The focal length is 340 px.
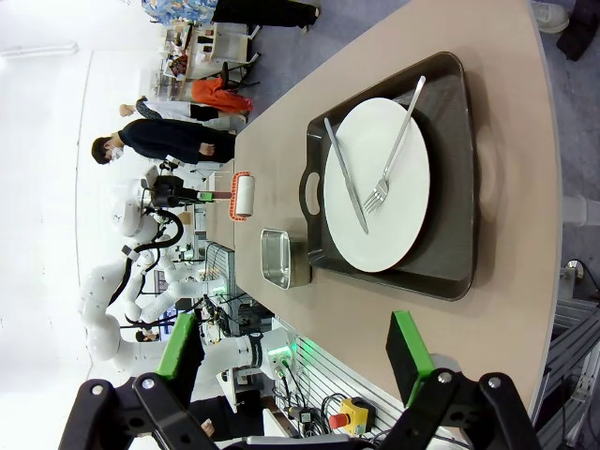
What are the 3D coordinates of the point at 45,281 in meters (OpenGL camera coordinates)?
(-3.367, -0.666, -3.556)

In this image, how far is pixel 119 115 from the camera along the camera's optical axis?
399.6 cm

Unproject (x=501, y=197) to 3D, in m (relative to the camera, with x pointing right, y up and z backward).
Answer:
(0.214, 0.036, -0.319)

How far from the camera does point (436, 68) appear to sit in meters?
0.367

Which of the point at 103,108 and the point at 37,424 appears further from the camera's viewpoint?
the point at 103,108

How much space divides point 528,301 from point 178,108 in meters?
5.171

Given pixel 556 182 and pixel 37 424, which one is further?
pixel 37 424

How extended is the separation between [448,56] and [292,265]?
48.8 centimetres

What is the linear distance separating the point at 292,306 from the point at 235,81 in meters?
4.306

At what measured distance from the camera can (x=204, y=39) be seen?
3.717 meters

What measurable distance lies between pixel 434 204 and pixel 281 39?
11.193ft

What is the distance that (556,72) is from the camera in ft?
3.157

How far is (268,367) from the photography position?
3.801 feet

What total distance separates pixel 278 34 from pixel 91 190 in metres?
3.054

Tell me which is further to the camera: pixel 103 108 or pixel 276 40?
pixel 103 108

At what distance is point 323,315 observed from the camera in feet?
2.231

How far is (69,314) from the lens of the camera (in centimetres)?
371.3

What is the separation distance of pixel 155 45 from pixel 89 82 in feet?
3.568

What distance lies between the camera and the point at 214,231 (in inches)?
110.09

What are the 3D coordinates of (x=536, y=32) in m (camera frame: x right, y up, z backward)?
(0.246, 0.208, -0.249)

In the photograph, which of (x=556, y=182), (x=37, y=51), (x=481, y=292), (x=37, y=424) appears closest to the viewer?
(x=556, y=182)

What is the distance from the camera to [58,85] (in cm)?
351.7

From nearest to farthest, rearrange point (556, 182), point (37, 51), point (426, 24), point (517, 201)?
1. point (556, 182)
2. point (517, 201)
3. point (426, 24)
4. point (37, 51)
